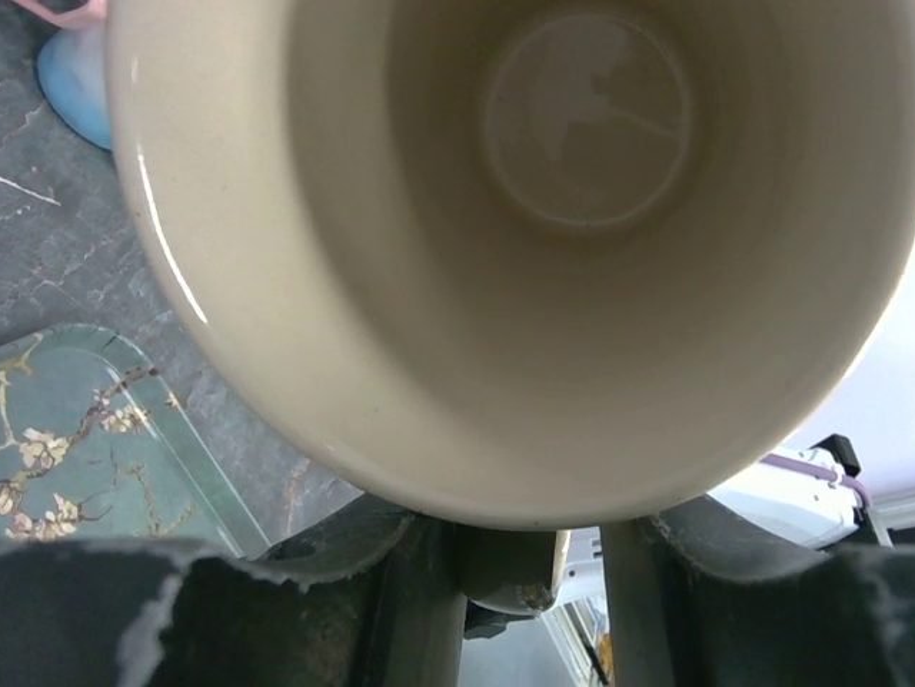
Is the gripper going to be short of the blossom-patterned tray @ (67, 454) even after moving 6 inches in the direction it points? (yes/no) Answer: no
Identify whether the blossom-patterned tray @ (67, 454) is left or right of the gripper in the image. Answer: left
